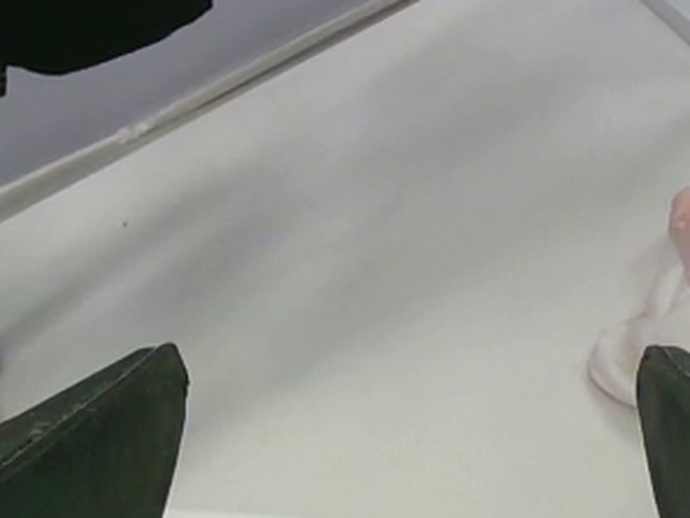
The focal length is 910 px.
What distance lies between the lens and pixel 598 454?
1.481 ft

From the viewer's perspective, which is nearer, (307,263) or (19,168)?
(307,263)

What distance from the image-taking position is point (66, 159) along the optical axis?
75.3 centimetres

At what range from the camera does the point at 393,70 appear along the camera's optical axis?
0.772m

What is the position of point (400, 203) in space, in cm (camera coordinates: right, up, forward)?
(4.0, 3.9, 63.5)

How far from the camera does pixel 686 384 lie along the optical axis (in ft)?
0.400

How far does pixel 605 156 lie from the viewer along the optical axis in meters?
0.633

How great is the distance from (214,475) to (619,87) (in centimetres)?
42.9

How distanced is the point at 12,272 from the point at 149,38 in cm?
29.8

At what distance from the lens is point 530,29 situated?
0.789 m

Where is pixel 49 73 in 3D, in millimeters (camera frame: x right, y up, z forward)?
(-125, 79, 402)

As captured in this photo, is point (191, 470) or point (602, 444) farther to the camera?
point (191, 470)

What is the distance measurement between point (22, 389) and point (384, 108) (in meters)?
0.341

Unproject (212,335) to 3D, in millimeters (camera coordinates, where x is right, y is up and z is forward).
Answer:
(-80, -47, 571)

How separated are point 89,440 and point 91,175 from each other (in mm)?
644

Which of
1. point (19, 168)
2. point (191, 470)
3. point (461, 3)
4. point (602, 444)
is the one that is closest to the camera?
point (602, 444)

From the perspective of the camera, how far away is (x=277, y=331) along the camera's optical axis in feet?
1.849

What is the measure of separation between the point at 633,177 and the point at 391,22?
0.319 meters

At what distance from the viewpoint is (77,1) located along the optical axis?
38.8cm

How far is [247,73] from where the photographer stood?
0.804 m

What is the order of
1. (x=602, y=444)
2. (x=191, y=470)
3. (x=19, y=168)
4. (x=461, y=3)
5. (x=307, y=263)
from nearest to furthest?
(x=602, y=444) < (x=191, y=470) < (x=307, y=263) < (x=19, y=168) < (x=461, y=3)

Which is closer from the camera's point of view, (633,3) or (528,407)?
(528,407)

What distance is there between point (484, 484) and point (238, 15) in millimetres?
510
